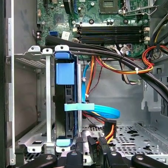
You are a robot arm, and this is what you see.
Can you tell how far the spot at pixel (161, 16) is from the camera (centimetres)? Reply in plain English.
The distance from the camera to the spot at pixel (161, 16) is 32.4 centimetres.
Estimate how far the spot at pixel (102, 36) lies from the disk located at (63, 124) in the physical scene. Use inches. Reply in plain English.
The direct distance between the disk located at (63, 124) and the spot at pixel (102, 36) works out to 8.4 inches.
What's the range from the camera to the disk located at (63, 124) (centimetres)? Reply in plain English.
Looking through the camera, the disk located at (63, 124) is about 18.2 centimetres away.
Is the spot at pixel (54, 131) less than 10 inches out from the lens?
yep
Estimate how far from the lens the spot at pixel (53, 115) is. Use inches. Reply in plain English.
The spot at pixel (53, 115) has a depth from the camera of 7.3 inches.
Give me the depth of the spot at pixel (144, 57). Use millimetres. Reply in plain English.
The range from the camera to the spot at pixel (144, 57) is 284 millimetres.
